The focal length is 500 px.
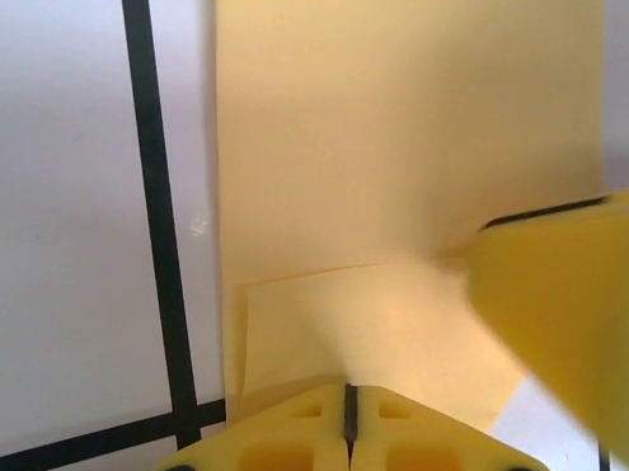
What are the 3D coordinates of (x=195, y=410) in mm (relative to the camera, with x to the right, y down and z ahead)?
(-20, 29, 85)

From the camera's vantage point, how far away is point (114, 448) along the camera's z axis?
0.081 meters

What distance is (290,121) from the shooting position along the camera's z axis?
8.9 centimetres

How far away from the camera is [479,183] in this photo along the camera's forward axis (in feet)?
0.348

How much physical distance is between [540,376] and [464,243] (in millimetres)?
38

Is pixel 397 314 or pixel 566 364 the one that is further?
pixel 397 314

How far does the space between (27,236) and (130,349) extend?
23 millimetres

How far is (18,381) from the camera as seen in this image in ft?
0.248

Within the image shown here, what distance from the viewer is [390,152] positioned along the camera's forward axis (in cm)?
9.7

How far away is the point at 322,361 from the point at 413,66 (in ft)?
0.197

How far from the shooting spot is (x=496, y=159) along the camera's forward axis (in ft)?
0.352

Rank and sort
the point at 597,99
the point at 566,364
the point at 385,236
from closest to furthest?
the point at 566,364 → the point at 385,236 → the point at 597,99

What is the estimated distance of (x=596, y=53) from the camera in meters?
0.118

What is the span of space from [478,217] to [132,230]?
0.069m

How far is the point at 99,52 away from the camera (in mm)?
77

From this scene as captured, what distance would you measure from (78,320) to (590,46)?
4.92 inches

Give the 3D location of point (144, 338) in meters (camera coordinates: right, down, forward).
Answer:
(-0.027, 0.016, 0.082)

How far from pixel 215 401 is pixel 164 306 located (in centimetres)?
1.9

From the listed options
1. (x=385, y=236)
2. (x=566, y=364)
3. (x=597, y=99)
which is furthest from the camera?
(x=597, y=99)

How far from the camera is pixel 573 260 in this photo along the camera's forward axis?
67 mm

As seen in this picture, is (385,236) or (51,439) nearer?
(51,439)

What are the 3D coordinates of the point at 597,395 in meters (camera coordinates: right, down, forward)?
(0.037, 0.021, 0.063)
